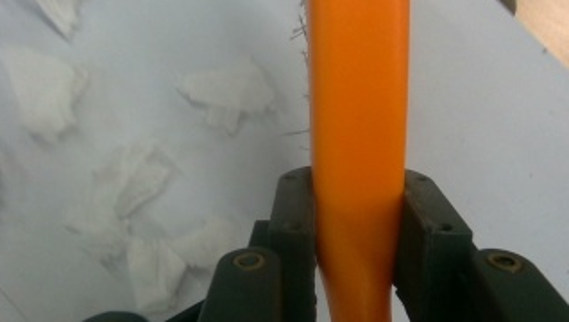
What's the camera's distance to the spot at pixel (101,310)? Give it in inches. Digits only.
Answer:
6.8
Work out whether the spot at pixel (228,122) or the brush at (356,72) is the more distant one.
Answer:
spot at pixel (228,122)
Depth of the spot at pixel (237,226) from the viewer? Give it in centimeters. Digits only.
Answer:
18.5
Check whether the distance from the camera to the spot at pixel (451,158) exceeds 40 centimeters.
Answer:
no
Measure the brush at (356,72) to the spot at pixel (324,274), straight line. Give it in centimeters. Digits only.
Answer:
4.8
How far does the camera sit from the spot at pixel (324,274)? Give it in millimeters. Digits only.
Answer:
94
